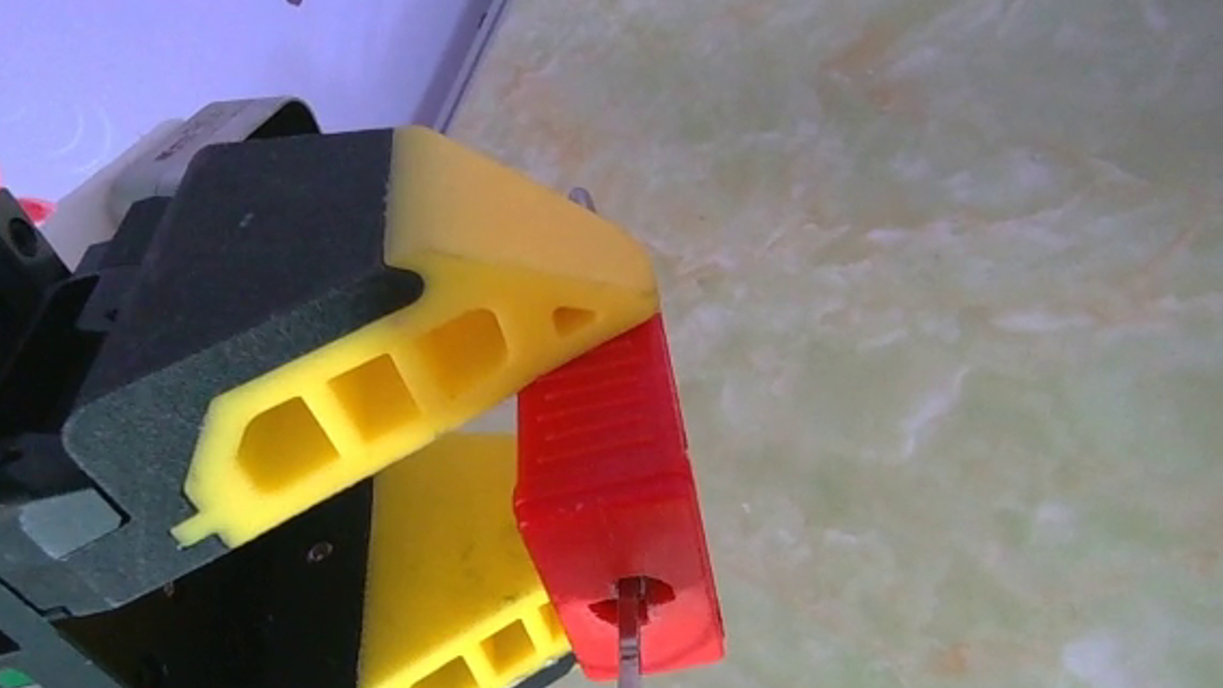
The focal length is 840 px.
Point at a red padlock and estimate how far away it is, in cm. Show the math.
Position in the image: (613, 477)
Edges: (515, 521), (695, 486)
Size in pixels = √((695 − 515)² + (521 − 486)²) = 183 px
Physical size ≈ 2.1 cm
Depth = focal length × physical size ÷ size in pixels = 840 × 2.1 ÷ 183 = 9.6 cm
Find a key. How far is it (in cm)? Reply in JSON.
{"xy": [628, 643], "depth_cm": 9.8}
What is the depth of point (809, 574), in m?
0.323
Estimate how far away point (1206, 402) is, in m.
0.258
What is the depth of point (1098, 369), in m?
0.280
